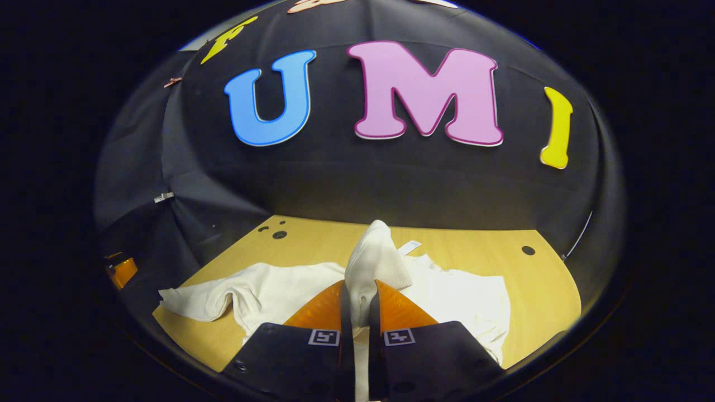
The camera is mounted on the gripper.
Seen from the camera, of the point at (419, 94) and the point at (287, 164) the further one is the point at (287, 164).
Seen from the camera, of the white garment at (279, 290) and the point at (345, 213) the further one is the point at (345, 213).
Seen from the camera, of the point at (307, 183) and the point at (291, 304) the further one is the point at (307, 183).
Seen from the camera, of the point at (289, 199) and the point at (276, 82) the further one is the point at (289, 199).
